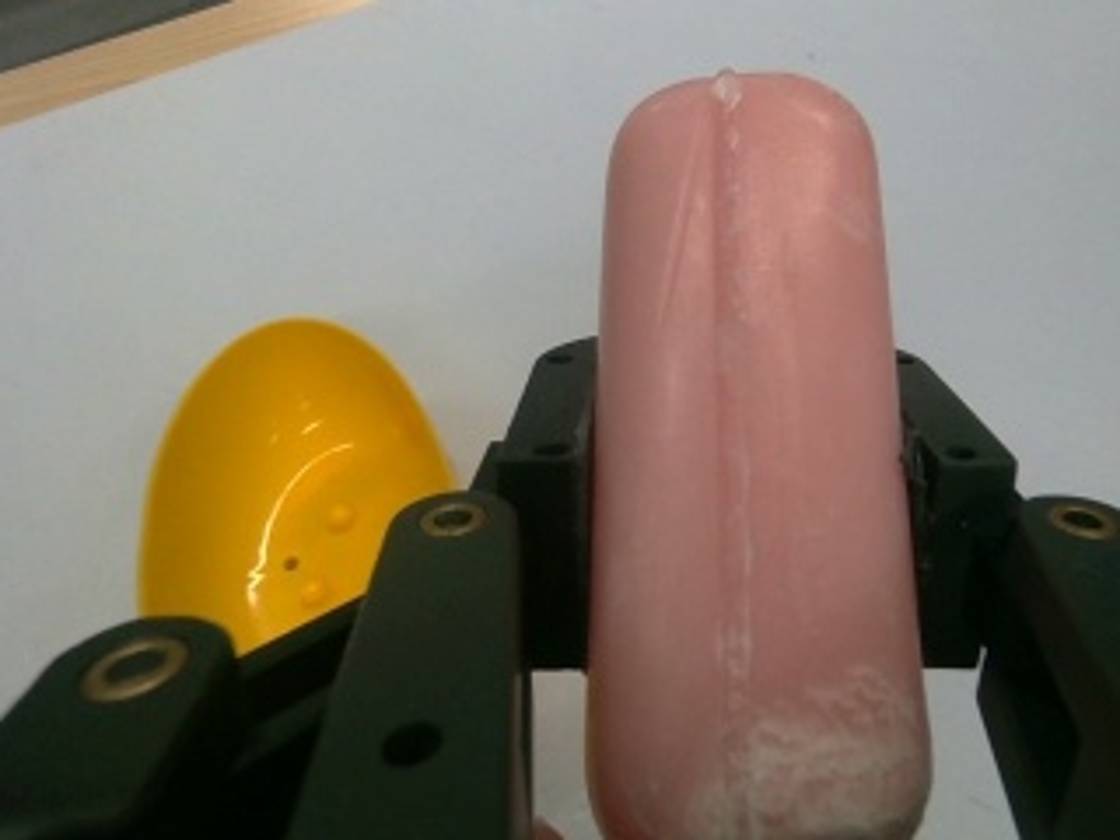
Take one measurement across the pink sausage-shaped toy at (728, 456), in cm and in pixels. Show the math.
Actual span ~ 3.3 cm
Endpoints: (596, 456), (897, 456)
Apparent span = 897 - 596 = 301 px
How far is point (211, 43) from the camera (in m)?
0.32
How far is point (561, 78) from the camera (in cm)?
32.3
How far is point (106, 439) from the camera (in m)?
0.24
